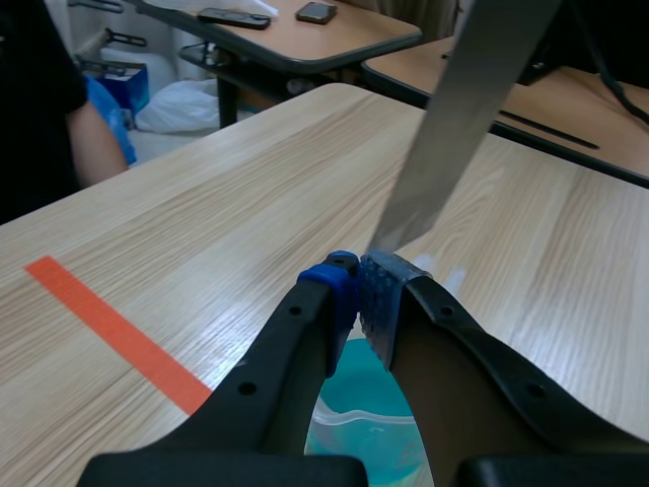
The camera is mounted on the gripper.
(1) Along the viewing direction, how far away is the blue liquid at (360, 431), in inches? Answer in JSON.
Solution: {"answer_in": 6.4}
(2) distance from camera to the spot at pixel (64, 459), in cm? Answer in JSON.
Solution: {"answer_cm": 21.8}
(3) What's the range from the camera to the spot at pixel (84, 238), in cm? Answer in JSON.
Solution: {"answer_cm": 34.4}
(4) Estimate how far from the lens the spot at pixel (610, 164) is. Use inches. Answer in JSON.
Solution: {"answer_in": 21.5}
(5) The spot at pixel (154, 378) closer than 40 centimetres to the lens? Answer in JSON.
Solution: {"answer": true}
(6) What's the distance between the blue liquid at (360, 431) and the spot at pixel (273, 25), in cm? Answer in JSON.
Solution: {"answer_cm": 93.7}
